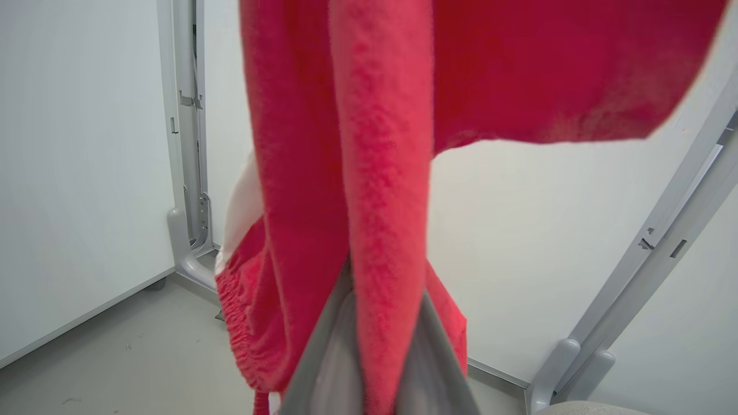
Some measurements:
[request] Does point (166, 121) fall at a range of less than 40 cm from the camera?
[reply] nope
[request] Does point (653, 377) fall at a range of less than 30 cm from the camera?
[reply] nope
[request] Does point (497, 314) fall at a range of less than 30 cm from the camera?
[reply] nope
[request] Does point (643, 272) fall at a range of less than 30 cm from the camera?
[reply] nope
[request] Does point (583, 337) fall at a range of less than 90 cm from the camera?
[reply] yep
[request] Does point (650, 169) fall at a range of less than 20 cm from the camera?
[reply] nope
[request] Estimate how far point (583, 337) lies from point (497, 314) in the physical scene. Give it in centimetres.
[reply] 17.3 cm
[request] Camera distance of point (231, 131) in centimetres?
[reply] 72.8 cm
